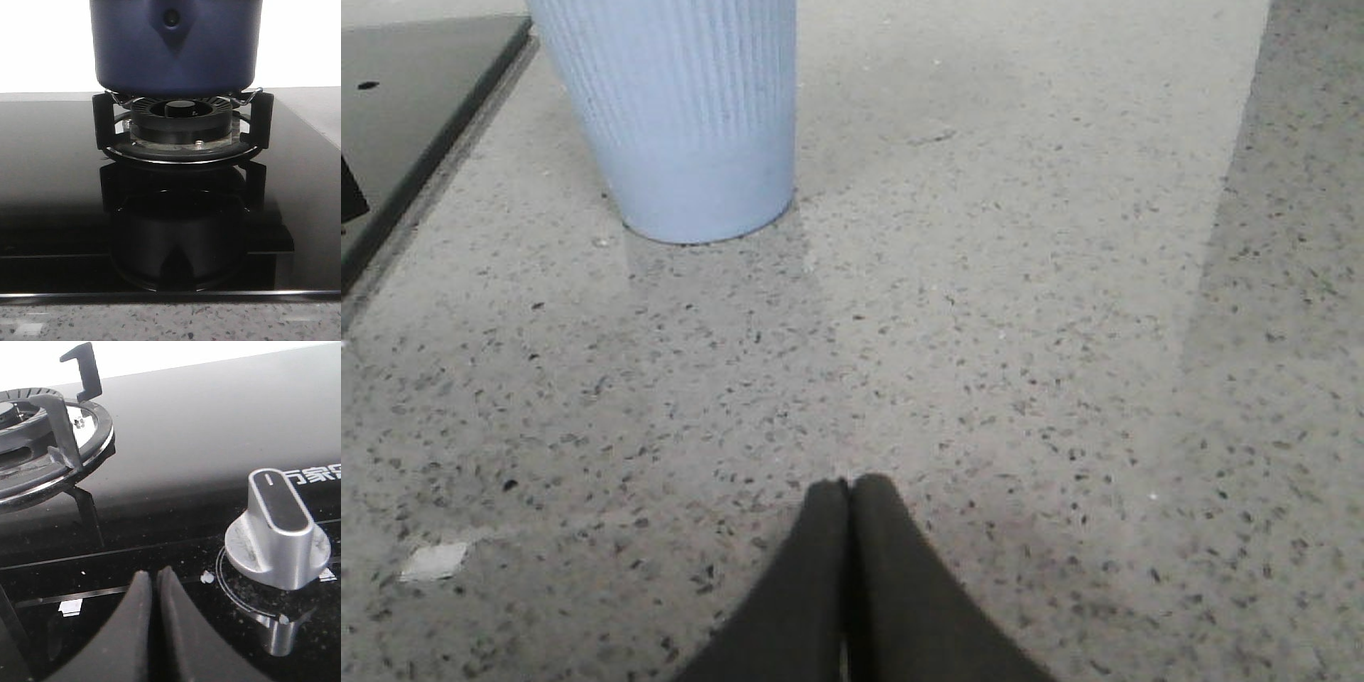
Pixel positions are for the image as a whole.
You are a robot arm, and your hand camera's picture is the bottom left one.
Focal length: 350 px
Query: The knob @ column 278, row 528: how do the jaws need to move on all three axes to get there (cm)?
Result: 4.6 cm right, 1.6 cm up and 1.8 cm forward.
